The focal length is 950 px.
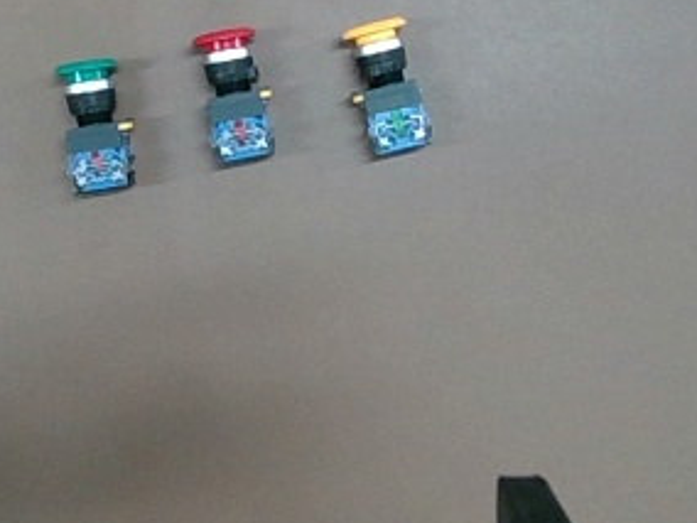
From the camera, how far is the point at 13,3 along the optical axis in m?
0.561

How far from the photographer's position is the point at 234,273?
58.7 cm

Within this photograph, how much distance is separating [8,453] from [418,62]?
0.351 m

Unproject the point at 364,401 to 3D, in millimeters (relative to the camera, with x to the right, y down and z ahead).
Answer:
(9, 84, 599)

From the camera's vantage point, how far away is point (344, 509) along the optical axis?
60.7 cm

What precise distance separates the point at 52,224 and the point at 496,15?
301 millimetres

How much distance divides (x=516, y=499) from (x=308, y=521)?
1.574 feet

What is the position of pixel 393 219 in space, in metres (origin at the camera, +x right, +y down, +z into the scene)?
(0.027, -0.026, 0.585)

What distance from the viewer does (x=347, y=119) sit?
0.576 meters

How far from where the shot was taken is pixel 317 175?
580mm

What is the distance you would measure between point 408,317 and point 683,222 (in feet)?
0.577

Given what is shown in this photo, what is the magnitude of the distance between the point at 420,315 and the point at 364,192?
82mm

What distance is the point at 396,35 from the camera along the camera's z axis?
1.805 ft

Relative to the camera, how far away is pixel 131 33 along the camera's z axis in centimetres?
56.6

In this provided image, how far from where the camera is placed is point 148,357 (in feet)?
1.941

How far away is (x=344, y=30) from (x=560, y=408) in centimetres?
26.5

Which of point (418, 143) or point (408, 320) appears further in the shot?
point (408, 320)

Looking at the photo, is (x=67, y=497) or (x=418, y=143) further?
(x=67, y=497)

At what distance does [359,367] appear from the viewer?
596mm

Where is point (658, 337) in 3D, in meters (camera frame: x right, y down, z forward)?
(0.187, 0.044, 0.598)
